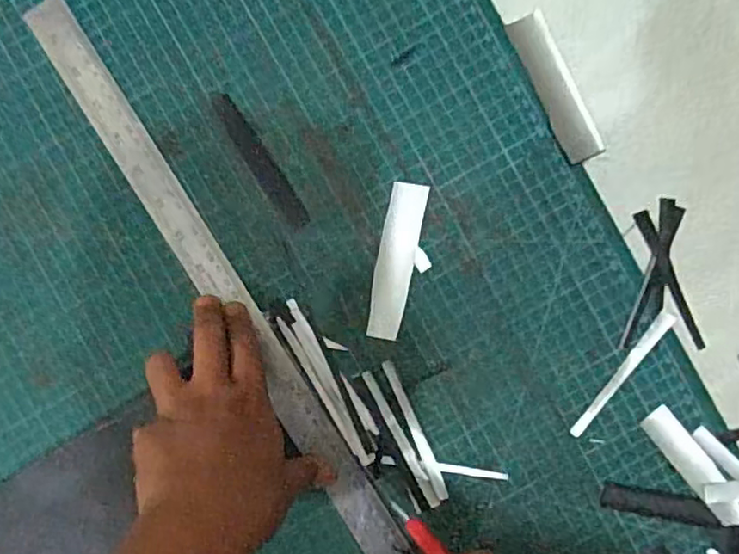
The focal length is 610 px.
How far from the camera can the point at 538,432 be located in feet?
1.35

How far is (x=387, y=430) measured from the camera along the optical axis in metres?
0.40

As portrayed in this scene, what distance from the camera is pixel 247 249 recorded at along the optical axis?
400mm

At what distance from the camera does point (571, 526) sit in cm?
41.1

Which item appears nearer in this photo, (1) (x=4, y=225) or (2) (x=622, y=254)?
(1) (x=4, y=225)

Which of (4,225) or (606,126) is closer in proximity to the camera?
(4,225)

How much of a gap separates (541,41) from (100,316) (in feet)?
1.12

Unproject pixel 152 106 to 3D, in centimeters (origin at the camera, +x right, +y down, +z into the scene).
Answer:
(-14.3, -11.1, 40.0)

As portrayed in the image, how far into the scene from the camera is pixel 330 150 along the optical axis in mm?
411

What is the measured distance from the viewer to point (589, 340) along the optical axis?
419 mm

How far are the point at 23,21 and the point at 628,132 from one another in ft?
1.32

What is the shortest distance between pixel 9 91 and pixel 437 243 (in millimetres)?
299

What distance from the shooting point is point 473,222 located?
1.374 feet

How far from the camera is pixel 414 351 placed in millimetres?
409

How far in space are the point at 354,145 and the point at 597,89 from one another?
0.16m

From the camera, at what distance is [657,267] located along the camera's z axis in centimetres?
42.9

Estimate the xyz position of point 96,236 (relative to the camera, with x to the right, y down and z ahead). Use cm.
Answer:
(-18.1, -2.7, 39.2)

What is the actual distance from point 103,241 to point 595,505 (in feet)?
1.22

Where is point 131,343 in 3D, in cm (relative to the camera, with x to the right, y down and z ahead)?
(-15.8, 4.4, 38.9)

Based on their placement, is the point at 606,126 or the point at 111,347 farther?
the point at 606,126

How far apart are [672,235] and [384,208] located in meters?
0.19
